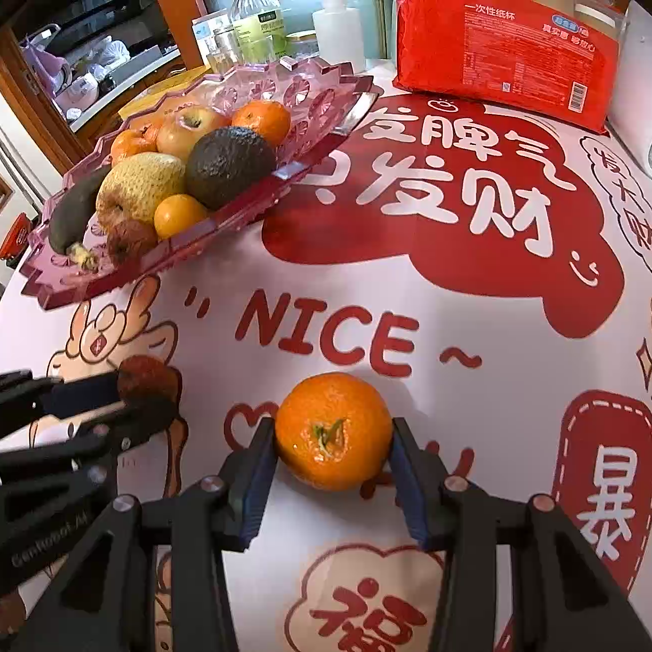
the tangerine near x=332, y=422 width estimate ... 4.2 cm
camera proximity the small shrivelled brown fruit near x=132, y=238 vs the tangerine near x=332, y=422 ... The tangerine
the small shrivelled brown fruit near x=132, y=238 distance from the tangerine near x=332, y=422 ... 14.5 cm
